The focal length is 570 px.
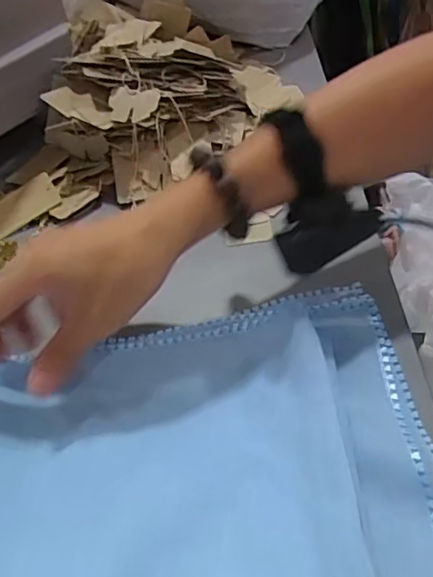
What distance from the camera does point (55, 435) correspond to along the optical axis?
383 mm

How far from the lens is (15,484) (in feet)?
1.181

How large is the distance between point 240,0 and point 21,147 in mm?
281

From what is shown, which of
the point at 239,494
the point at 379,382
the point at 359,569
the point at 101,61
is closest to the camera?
the point at 359,569

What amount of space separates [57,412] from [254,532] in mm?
154

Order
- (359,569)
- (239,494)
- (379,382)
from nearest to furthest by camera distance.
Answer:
1. (359,569)
2. (239,494)
3. (379,382)

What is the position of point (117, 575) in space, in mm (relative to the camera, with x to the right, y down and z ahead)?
(-51, 151, 318)

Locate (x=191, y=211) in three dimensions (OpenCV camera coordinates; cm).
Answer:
(-1.4, -4.6, 33.9)

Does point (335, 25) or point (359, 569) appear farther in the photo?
point (335, 25)

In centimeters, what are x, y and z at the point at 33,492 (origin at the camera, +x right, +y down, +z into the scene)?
(-10.6, 11.9, 35.4)

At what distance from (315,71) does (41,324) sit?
0.414 m

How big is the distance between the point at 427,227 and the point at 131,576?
932 millimetres

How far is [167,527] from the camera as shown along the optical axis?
1.084ft

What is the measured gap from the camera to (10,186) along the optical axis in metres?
0.552

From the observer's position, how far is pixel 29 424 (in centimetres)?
38.8

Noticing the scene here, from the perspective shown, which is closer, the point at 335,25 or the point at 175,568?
the point at 175,568

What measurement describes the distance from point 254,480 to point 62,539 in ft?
0.359

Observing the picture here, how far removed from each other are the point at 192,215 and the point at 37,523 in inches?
7.66

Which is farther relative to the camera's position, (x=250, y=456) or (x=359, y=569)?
(x=250, y=456)

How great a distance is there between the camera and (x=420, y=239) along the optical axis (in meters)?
1.092

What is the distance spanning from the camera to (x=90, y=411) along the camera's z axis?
394 mm

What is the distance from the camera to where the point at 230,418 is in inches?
14.53

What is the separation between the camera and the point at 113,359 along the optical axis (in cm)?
41.6
